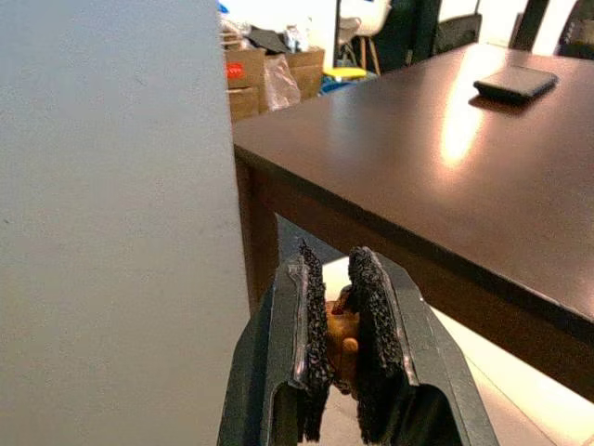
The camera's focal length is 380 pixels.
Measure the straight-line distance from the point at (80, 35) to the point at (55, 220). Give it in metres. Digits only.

0.137

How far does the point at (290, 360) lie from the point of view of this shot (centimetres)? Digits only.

6.9

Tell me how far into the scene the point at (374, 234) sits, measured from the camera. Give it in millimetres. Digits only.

275

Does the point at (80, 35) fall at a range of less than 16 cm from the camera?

No.

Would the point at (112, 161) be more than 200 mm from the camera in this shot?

Yes.

